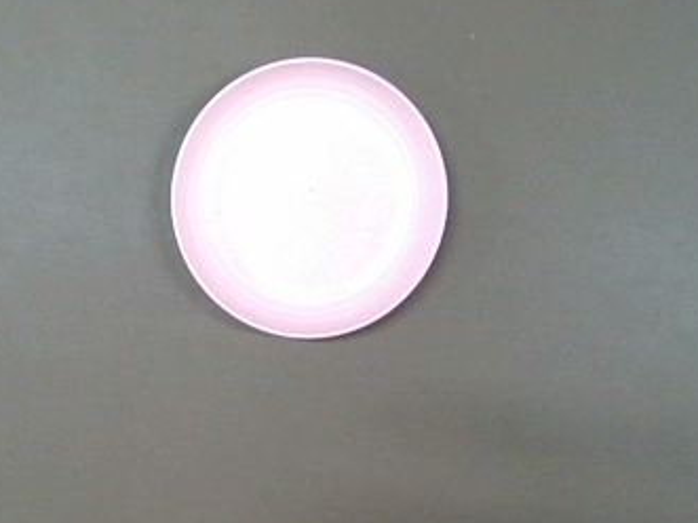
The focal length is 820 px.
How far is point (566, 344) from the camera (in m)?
0.62
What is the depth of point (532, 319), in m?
0.62
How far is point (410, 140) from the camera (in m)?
0.58
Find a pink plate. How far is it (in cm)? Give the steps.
Pixel: (308, 186)
Edge pixels: (211, 296), (408, 99)
Apparent size = sqrt((408 - 211)**2 + (296 - 99)**2) = 279 px
Physical size ~ 19.8 cm
Distance = focal length * physical size / apparent size = 820 * 19.8 / 279 = 58.2 cm
